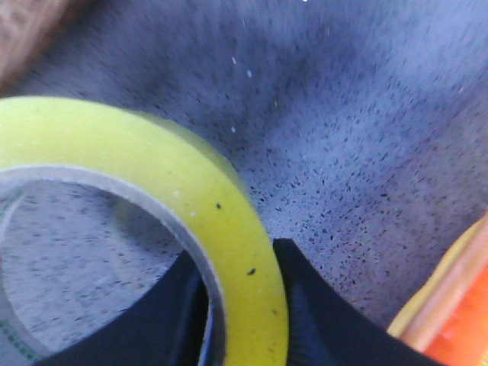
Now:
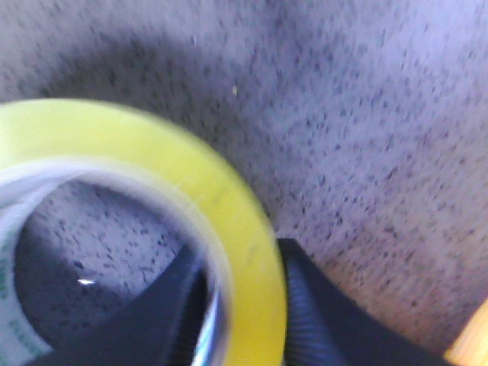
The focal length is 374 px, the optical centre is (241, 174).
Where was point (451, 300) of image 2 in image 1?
[432, 247]
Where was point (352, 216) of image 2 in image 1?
[357, 186]
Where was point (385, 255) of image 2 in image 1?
[381, 213]
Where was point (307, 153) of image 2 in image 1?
[325, 143]
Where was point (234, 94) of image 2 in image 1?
[275, 104]
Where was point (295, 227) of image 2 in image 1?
[317, 193]
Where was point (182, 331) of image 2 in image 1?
on the gripper
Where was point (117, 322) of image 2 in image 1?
on the gripper
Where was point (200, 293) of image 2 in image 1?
on the gripper
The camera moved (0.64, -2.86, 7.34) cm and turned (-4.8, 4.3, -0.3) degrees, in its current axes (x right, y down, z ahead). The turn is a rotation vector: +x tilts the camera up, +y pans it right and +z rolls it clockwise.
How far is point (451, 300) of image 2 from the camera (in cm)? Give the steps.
In image 1: (432, 247)
Lens distortion: small
Without the rotation = (432, 247) rotated by (4.8, -4.3, 0.3) degrees = (395, 214)
Parallax in y = 214 - 300 = -86 px
Pixels from centre = 214 - 174 = 40 px
Depth = (focal length × move down - pixels from centre × move ahead) / parallax = (374 × (-2.86) - 40 × 7.34) / (-86) = (-1069.64 - 293.6) / (-86) = -1363.24 / (-86) = 15.9 cm
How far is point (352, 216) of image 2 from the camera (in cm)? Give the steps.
In image 1: (357, 186)
Lens distortion: small
Without the rotation = (357, 186) rotated by (4.8, -4.3, 0.3) degrees = (327, 155)
Parallax in y = 155 - 216 = -61 px
Pixels from centre = 155 - 174 = -19 px
Depth = (focal length × move down - pixels from centre × move ahead) / parallax = (374 × (-2.86) - (-19) × 7.34) / (-61) = (-1069.64 - (-139.46)) / (-61) = -930.18 / (-61) = 15.2 cm
